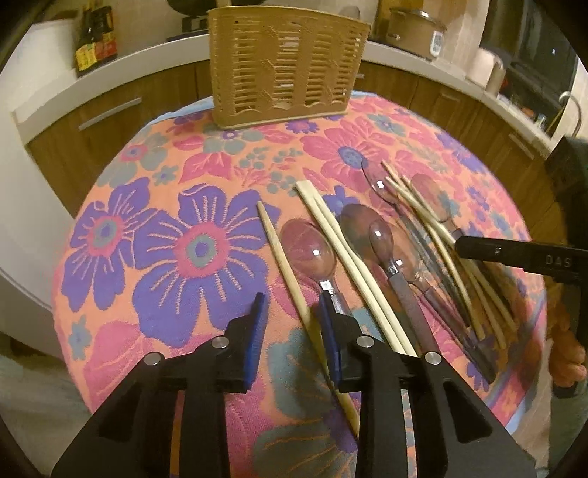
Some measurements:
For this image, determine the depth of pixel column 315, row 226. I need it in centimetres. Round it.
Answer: approx. 17 cm
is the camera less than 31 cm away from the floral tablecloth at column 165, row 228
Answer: yep
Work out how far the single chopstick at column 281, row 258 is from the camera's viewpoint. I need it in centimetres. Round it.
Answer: approx. 15 cm
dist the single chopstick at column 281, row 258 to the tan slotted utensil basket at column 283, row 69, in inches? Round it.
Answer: approx. 8 in
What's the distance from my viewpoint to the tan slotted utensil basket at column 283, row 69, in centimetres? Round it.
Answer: approx. 20 cm
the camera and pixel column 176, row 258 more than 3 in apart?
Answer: yep
